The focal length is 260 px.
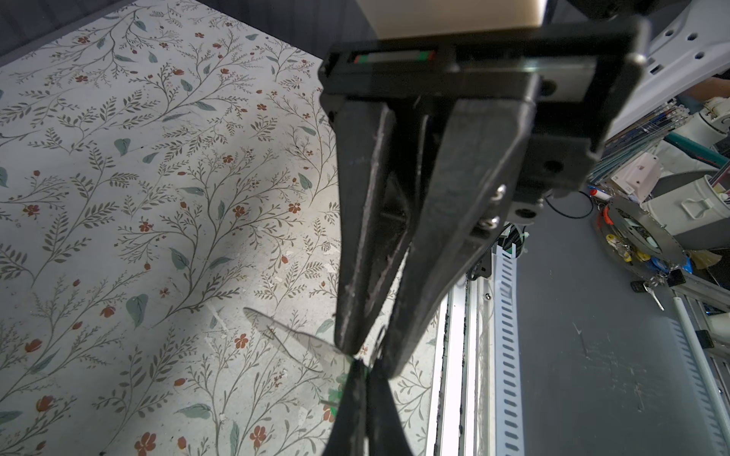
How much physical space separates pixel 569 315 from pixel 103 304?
644mm

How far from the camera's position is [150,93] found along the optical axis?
0.412 metres

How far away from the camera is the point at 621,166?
60.4cm

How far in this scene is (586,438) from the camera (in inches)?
13.50

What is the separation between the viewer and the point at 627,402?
38.4cm

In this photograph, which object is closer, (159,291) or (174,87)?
(159,291)

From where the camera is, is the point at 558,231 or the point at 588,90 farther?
the point at 558,231

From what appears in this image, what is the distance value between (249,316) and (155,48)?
49.3 centimetres

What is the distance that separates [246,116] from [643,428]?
2.507ft

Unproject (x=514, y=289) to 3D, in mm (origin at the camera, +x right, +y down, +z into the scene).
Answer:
(247, 96, 425)

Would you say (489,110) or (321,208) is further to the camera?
(321,208)

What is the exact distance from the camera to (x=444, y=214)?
0.252ft

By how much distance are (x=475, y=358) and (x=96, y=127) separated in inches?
24.05

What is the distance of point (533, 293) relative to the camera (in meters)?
0.433

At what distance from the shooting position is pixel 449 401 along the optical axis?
0.321 meters

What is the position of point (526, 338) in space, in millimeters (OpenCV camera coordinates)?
(244, 156, 389)

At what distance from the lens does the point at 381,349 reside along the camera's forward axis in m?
0.086
